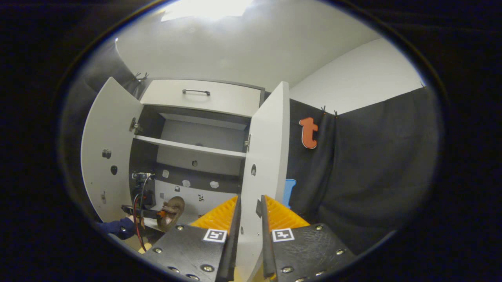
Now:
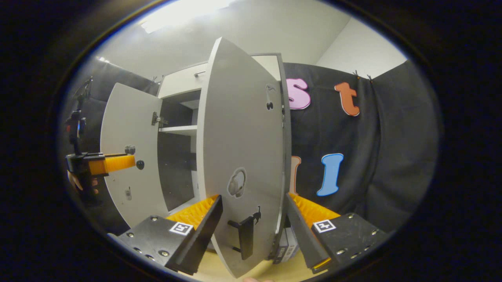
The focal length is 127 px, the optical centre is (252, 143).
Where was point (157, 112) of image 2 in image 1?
[136, 118]
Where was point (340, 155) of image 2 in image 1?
[293, 180]
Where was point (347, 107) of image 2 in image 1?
[306, 141]
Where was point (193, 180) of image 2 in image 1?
[157, 189]
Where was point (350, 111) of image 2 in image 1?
[308, 144]
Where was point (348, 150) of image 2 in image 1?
[301, 176]
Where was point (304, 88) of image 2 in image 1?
hidden
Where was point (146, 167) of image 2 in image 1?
[119, 173]
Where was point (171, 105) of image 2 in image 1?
[150, 113]
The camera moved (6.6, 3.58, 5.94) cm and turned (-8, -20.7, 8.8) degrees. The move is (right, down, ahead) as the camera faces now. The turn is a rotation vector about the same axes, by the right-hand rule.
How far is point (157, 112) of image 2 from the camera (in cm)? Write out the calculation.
Same point in image 1: (136, 118)
Lens distortion: too large to triangulate
Depth by eye ≈ 41.3 cm
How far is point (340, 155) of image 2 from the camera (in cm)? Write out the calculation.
Same point in image 1: (293, 180)
Lens distortion: too large to triangulate
Depth by eye ≈ 60.4 cm
